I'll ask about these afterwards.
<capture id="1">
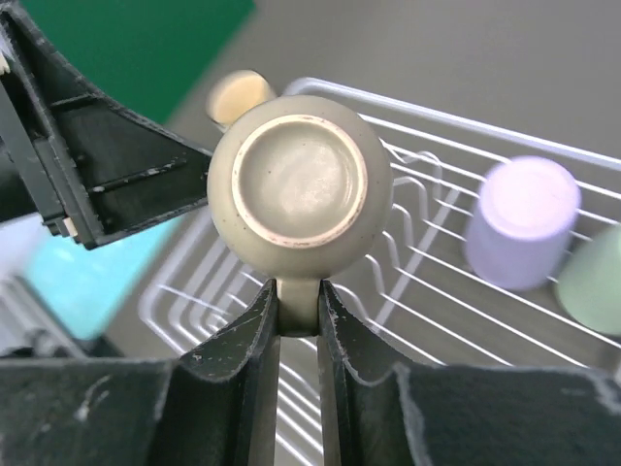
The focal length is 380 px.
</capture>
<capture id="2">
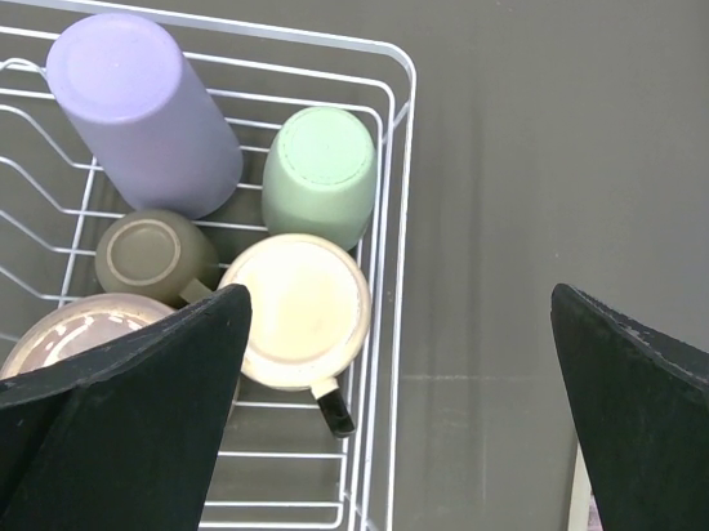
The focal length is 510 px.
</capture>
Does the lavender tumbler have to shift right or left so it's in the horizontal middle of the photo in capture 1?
Left
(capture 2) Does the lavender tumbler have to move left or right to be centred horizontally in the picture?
Right
